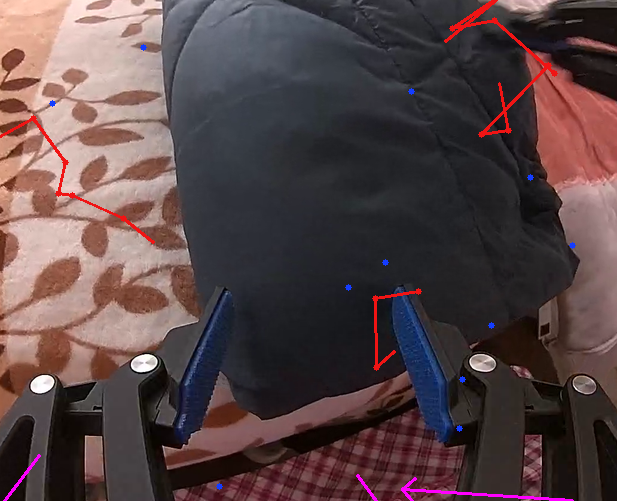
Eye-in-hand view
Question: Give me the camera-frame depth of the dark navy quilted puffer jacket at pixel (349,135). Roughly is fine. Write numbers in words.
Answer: Fourteen centimetres.

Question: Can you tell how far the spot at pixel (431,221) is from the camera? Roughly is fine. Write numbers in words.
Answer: Fifteen centimetres.

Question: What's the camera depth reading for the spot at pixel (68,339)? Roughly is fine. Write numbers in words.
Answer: Fifteen centimetres.

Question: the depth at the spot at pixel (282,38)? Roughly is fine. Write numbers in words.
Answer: Fifteen centimetres.

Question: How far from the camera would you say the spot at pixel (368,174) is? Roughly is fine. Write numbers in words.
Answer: Fifteen centimetres.

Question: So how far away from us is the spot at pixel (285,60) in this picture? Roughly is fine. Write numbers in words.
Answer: Fifteen centimetres.

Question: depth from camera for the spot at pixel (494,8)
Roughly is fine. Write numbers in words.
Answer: Sixteen centimetres.

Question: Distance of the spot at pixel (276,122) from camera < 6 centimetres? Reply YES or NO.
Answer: NO.

